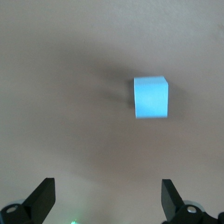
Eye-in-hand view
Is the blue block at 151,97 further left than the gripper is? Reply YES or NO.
NO
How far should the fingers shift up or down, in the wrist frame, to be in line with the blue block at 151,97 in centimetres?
7.8 cm up
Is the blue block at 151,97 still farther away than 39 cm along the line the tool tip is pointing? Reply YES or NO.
NO
